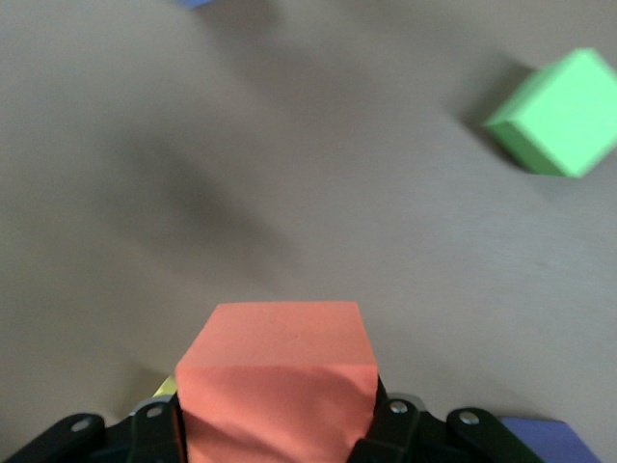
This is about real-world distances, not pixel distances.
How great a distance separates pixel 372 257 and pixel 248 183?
0.128 meters

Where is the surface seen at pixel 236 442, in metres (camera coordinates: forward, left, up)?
(0.115, 0.023, -0.065)

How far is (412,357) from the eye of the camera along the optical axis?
34.4 centimetres

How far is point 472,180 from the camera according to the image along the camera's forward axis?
0.316 m

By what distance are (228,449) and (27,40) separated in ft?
1.297

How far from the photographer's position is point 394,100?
1.022 feet

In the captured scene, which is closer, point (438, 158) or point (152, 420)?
point (152, 420)

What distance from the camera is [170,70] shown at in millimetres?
324

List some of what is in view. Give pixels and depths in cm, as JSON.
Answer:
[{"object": "orange block", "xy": [277, 372], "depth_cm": 11.1}]

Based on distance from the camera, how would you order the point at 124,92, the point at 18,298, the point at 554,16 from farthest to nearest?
the point at 18,298, the point at 124,92, the point at 554,16

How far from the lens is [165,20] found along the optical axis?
1.045 ft

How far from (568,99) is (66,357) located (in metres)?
0.489

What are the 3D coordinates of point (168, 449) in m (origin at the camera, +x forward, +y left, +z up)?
(0.088, 0.034, -0.051)

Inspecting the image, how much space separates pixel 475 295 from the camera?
13.00 inches

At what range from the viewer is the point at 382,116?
31.4 centimetres

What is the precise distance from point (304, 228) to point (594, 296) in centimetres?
26.0

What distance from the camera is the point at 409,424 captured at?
10.4cm
